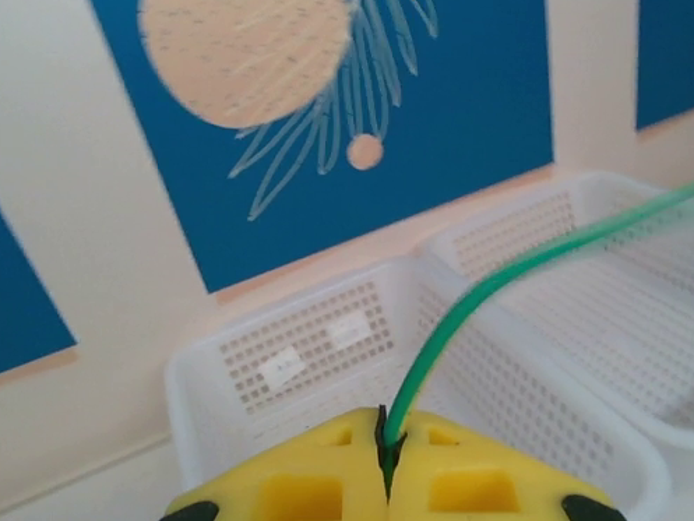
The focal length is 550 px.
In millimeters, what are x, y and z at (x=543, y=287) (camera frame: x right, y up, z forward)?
(228, -31, 624)

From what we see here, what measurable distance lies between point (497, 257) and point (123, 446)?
0.44 meters

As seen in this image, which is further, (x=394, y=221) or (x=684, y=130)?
(x=684, y=130)

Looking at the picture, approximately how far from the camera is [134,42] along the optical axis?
0.44m

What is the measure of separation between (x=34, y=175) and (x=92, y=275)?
0.10 m

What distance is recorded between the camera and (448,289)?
502 mm

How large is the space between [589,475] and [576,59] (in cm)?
43.6

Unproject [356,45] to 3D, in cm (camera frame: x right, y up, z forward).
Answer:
(0.9, 19.8, 49.6)

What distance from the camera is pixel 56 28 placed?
416 millimetres

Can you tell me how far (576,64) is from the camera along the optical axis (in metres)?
0.58

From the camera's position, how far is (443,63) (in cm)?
53.0

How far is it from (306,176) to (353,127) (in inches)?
2.59

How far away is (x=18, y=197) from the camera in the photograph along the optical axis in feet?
1.50

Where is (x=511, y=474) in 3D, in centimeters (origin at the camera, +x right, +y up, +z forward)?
(2.1, -2.7, 6.9)

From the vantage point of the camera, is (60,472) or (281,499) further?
(60,472)

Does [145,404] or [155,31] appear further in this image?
[145,404]

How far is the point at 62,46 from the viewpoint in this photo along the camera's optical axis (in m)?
0.42

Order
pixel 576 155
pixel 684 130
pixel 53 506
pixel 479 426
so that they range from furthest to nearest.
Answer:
pixel 684 130
pixel 576 155
pixel 53 506
pixel 479 426

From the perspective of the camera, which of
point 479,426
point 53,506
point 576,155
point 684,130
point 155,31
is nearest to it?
point 155,31

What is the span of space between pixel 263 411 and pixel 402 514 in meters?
0.51

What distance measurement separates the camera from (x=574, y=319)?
1.861ft

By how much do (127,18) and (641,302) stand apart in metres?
0.56

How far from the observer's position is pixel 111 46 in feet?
1.42
